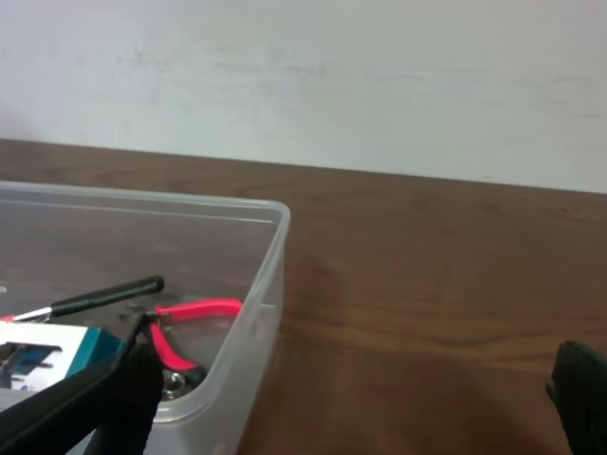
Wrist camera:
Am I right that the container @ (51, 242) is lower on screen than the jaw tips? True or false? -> False
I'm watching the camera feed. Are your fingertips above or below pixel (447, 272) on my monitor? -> Below
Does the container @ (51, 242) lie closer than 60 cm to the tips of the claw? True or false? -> True
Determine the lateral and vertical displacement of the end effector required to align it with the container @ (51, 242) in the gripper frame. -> 26.4 cm to the left, 8.8 cm down
